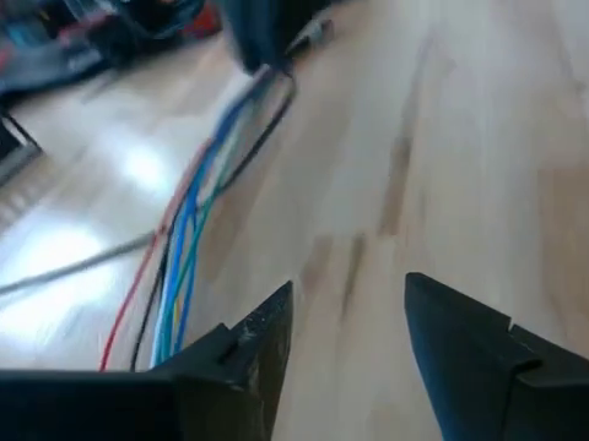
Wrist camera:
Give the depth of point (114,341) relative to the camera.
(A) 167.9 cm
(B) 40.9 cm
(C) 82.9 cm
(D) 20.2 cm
D

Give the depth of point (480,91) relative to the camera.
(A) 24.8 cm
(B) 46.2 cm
A

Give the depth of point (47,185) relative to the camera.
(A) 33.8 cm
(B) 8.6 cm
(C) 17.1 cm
A

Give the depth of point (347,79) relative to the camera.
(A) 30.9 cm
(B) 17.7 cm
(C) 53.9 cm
A

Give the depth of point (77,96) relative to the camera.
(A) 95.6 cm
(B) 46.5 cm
B

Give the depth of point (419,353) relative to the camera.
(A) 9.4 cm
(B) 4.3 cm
A

